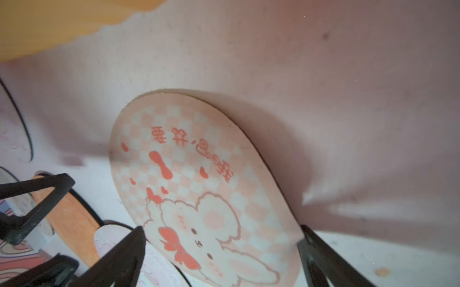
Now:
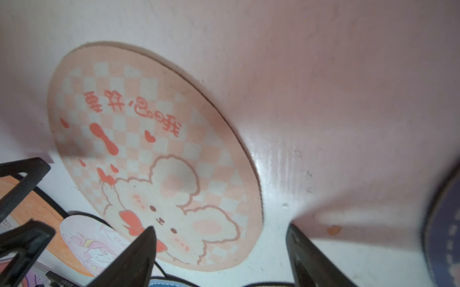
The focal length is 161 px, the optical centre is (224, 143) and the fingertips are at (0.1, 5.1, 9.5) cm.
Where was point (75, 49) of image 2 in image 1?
[152, 92]
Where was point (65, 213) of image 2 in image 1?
[102, 222]
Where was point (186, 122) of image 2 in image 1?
[239, 173]
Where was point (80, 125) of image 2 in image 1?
[140, 151]
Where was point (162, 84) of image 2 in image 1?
[225, 134]
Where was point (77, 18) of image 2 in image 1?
[159, 69]
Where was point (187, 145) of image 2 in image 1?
[235, 194]
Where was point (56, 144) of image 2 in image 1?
[110, 163]
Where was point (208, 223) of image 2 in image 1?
[245, 266]
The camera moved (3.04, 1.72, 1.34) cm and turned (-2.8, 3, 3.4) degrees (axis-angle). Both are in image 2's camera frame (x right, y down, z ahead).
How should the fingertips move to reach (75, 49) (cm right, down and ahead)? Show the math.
Same point in image 1: (152, 92)
Lens distortion: small
Corrected for the turn = (152, 92) rotated by (2.8, -3, -3.4) degrees = (137, 87)
Disparity in x = 137 - 75 = 62 px
Pixels from centre = 137 - 224 = -87 px
Depth = (focal length × move right - pixels from centre × move ahead) / disparity = (161 × 3.04 - (-87) × 1.34) / 62 = (489.44 - (-116.58)) / 62 = 606.02 / 62 = 9.8 cm
Right of the camera ≈ -9.0 cm
Down from the camera ≈ -5.3 cm
From the fingertips = (right, down, depth) - fingertips = (-9.0, -5.3, 9.8) - (0.1, 5.1, 9.5) = (-9.1, -10.4, 0.3) cm
Between the fingers? no
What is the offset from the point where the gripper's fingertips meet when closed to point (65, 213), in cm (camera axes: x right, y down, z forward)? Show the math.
Same point in image 1: (102, 222)
Lens distortion: small
Corrected for the turn = (102, 222) rotated by (2.8, -3, -3.4) degrees = (96, 223)
Disparity in x = 96 - 65 = 31 px
Pixels from centre = 96 - 224 = -128 px
Depth = (focal length × move right - pixels from centre × move ahead) / disparity = (161 × 3.04 - (-128) × 1.34) / 31 = (489.44 - (-171.52)) / 31 = 660.96 / 31 = 21.3 cm
Right of the camera ≈ -21.0 cm
Down from the camera ≈ 8.7 cm
From the fingertips = (right, down, depth) - fingertips = (-21.0, 8.7, 21.3) - (0.1, 5.1, 9.5) = (-21.1, 3.6, 11.8) cm
Between the fingers? no
